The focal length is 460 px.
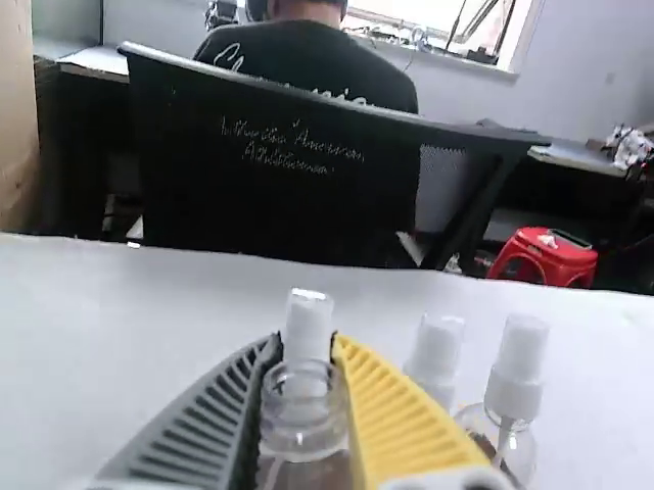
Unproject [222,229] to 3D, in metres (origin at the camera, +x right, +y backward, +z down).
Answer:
(-0.132, -0.575, -0.020)

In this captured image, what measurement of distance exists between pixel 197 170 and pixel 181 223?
8.3cm

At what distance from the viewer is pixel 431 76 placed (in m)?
2.113

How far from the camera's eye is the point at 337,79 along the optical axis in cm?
73.3

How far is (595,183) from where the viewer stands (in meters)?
2.046

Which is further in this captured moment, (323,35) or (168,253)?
(323,35)

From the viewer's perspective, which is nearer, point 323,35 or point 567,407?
point 567,407

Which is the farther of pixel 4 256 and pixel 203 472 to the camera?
pixel 4 256

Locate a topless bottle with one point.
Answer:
(301,409)

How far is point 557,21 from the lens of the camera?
6.908 feet

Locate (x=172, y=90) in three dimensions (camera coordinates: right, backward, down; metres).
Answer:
(-0.153, -0.455, -0.152)

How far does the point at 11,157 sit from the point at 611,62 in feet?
8.144

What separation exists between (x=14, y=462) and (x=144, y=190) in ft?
1.191

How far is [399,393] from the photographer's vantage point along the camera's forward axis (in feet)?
0.331

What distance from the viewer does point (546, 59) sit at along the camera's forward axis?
2.173m

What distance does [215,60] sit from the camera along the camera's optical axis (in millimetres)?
696

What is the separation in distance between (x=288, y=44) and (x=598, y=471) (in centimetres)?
66.3

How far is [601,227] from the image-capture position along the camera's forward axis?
2096mm
